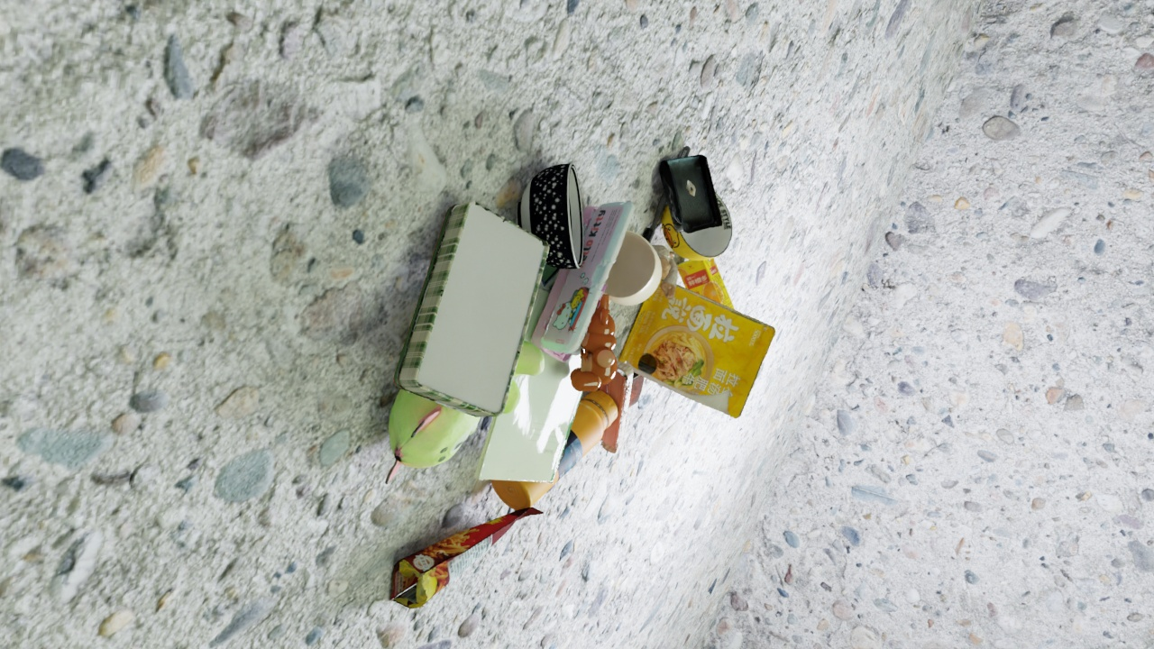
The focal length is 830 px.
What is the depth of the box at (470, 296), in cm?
85.2
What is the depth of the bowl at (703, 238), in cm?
130.1
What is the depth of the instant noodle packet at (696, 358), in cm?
136.4
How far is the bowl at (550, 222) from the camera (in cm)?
95.3
